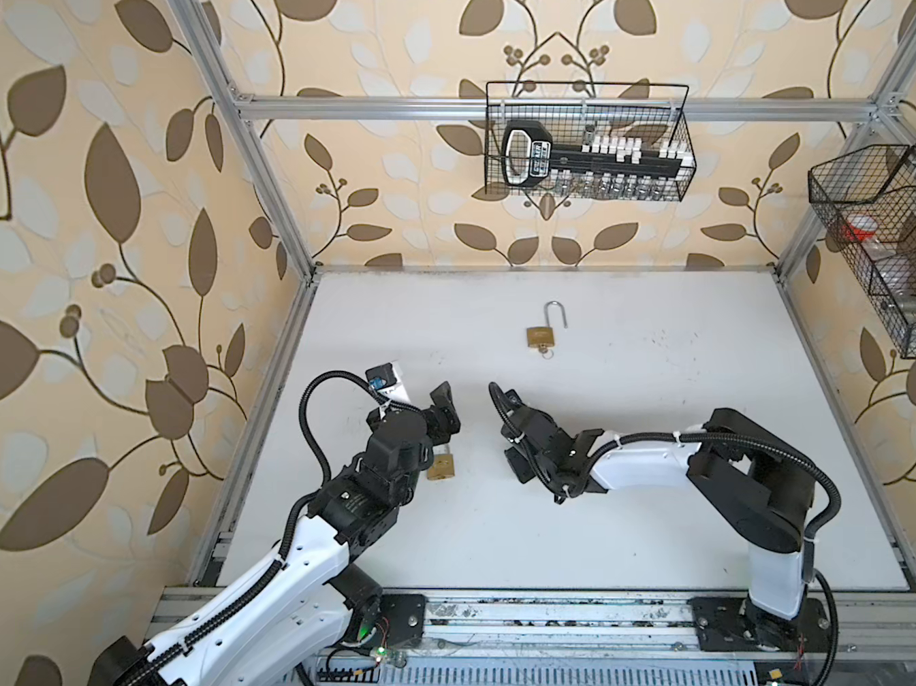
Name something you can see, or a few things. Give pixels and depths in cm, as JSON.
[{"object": "large brass padlock", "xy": [537, 335], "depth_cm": 108.4}]
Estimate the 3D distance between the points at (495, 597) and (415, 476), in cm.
29.1
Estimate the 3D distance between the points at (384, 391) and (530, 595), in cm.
40.3
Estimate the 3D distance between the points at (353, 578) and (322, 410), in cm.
22.8
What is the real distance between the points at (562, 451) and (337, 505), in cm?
31.6
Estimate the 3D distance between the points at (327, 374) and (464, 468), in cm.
34.0
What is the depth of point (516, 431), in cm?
70.4
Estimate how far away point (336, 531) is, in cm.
54.4
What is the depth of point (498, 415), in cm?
70.3
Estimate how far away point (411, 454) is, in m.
0.593
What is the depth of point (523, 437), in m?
0.707
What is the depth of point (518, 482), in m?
0.838
